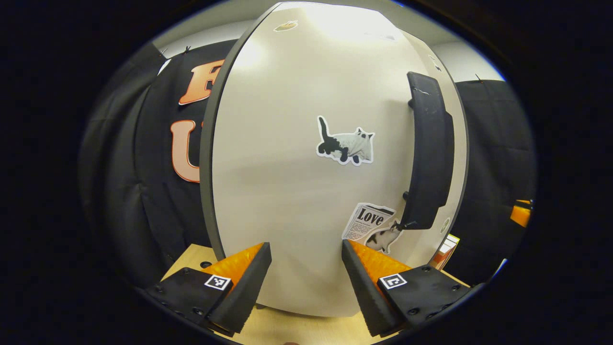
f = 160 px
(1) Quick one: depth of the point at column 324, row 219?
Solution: roughly 6 in
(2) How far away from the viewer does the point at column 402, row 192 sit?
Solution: roughly 6 in
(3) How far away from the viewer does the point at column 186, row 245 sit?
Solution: roughly 23 in
